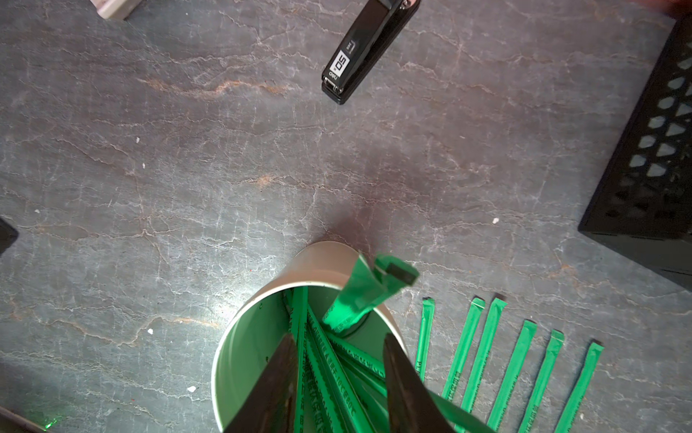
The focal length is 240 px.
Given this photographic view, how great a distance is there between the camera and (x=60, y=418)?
0.944ft

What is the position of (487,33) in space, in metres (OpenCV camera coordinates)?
(0.169, -0.194, 0.282)

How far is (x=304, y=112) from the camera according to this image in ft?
0.931

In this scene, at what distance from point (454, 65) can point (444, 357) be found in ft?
1.037

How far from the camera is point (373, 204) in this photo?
11.15 inches

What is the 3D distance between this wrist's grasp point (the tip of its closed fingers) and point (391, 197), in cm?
20.8

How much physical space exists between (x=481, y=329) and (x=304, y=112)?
313mm

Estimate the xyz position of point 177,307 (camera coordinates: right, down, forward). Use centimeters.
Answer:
(-19.4, 10.5, 28.6)

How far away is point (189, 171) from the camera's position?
28.5 centimetres

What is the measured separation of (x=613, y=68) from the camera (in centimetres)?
28.0

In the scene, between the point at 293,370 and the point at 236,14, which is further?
the point at 236,14

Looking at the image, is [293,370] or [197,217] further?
[197,217]

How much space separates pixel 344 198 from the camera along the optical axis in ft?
0.930

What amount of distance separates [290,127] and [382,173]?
0.386ft

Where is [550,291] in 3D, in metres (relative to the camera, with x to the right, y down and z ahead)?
(0.242, 0.085, 0.281)

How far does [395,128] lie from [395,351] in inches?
9.64

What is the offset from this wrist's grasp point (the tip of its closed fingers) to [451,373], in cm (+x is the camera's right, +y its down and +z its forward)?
(12.8, 12.4, 18.8)

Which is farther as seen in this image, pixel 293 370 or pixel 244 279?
pixel 244 279

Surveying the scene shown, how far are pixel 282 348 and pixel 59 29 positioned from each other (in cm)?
44.7

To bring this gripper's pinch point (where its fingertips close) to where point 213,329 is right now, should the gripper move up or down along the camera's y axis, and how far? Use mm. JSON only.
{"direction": "down", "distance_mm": 78}

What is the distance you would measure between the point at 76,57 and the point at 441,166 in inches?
17.60

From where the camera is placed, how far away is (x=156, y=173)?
28.6 cm

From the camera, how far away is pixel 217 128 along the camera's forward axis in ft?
0.935

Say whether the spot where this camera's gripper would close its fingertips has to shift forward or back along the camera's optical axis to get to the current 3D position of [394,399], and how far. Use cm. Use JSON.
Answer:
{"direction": "back", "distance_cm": 1.7}

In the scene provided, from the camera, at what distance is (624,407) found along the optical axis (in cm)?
28.0
